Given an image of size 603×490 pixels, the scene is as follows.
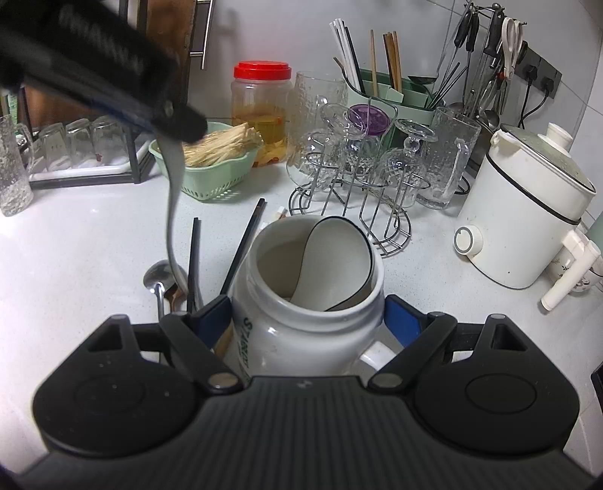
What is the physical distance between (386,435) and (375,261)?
9.0 cm

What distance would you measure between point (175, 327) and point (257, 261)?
0.051m

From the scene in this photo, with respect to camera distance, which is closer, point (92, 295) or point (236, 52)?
point (92, 295)

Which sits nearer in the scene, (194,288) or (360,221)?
(194,288)

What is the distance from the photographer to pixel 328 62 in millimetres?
433

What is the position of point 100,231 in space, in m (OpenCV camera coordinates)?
(-0.258, 0.000, 0.282)

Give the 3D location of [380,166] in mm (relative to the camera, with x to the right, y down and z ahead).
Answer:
(100, -88, 355)

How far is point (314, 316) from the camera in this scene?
3.94 inches

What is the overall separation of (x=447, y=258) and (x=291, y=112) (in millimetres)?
322

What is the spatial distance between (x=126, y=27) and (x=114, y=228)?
1.003ft

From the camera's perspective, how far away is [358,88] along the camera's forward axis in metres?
0.377

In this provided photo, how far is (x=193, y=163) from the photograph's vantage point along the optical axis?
0.338 m

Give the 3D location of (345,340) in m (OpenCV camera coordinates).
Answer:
(0.016, 0.043, 0.106)

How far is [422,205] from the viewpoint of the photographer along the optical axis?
0.426 m

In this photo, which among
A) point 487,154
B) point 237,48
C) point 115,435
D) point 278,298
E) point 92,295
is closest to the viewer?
point 115,435

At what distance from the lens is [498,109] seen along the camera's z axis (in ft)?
1.359

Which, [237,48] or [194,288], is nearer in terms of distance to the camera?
[194,288]

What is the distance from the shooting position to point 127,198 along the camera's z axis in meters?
0.337

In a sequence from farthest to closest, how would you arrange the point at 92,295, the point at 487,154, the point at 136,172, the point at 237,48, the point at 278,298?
the point at 237,48 > the point at 136,172 > the point at 487,154 > the point at 92,295 > the point at 278,298

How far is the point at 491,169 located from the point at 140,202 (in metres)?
0.460

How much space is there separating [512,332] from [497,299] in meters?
0.292

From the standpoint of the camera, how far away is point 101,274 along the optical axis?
238mm

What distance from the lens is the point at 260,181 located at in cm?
41.1
